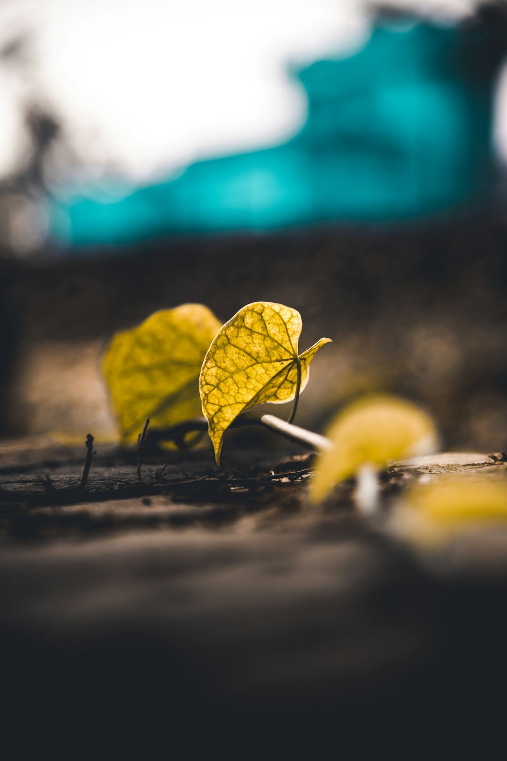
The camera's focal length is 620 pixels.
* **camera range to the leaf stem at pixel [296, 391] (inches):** 6.6
